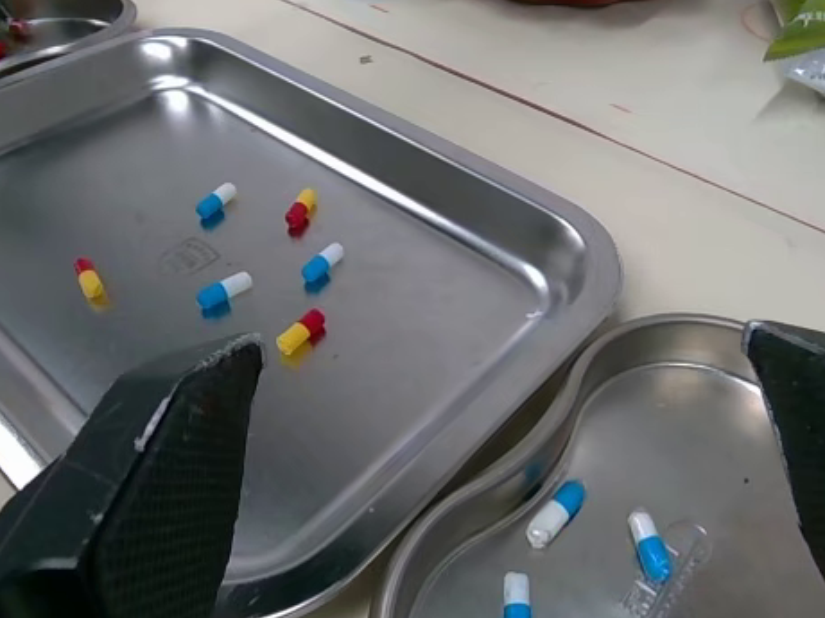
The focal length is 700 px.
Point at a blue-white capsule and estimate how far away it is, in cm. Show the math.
Pixel: (651, 550)
Edge pixels: (639, 512), (662, 581)
Span in the image = √((662 − 639)² + (581 − 512)²) = 73 px
True span ≈ 2.0 cm
Distance from the camera = focal length × true span / span in the image = 700 × 2.0 / 73 = 19.2 cm
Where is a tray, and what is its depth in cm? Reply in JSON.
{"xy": [472, 282], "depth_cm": 28.2}
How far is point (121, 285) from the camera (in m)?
0.28
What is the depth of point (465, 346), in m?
0.26
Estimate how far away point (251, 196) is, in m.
0.32
